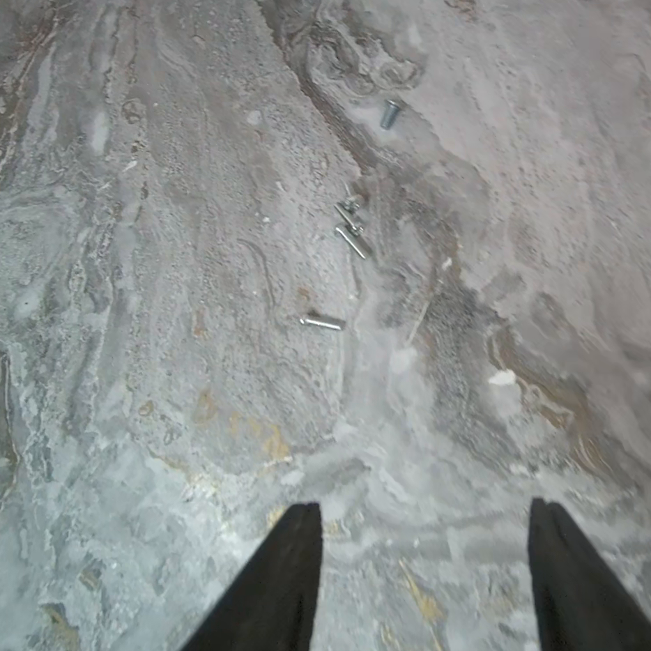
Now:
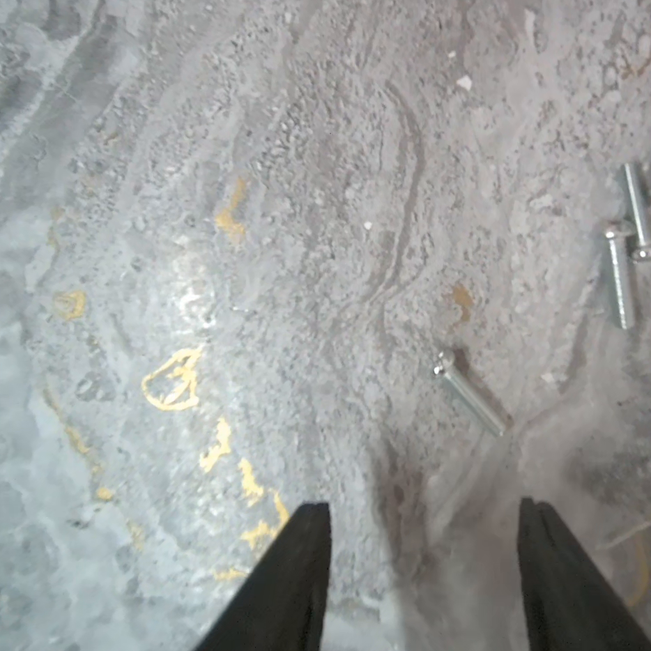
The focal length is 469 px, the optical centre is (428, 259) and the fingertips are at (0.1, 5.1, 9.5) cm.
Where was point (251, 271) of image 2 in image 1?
[216, 341]
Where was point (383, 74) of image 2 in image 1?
[234, 238]
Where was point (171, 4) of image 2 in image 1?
[142, 269]
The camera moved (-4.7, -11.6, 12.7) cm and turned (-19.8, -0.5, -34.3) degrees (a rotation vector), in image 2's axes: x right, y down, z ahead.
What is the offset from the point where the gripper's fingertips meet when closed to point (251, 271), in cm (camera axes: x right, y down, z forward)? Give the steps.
Match in image 1: (216, 341)
Lens distortion: small
Without the rotation = (216, 341) rotated by (19.8, 0.5, 34.3) degrees = (250, 48)
Disparity in y = 48 - 271 = -223 px
Pixels from centre = 48 - 259 = -211 px
Depth = (focal length × move down - pixels from centre × move ahead) / disparity = (469 × (-11.6) - (-211) × 12.7) / (-223) = (-5440.4 - (-2679.7)) / (-223) = -2760.7 / (-223) = 12.4 cm
Right of the camera = (x - centre x) × depth / focal length = (251 - 428) × 12.4 / 469 = -4.7 cm
Down from the camera = (y - centre y) × depth / focal length = (271 - 259) × 12.4 / 469 = 0.3 cm
Offset = (right, down, depth) - fingertips = (-4.7, 0.3, 12.4) - (0.1, 5.1, 9.5) = (-4.8, -4.8, 2.9) cm
Between the fingers? no
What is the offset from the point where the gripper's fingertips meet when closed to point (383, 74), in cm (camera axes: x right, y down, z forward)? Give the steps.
Match in image 1: (234, 238)
Lens distortion: small, but non-square pixels can throw off triangulation
Estimated depth ≈ 12.0 cm
Right of the camera ≈ -1.2 cm
Down from the camera ≈ -4.4 cm
Offset = (right, down, depth) - fingertips = (-1.2, -4.4, 12.0) - (0.1, 5.1, 9.5) = (-1.3, -9.5, 2.5) cm
Between the fingers? no
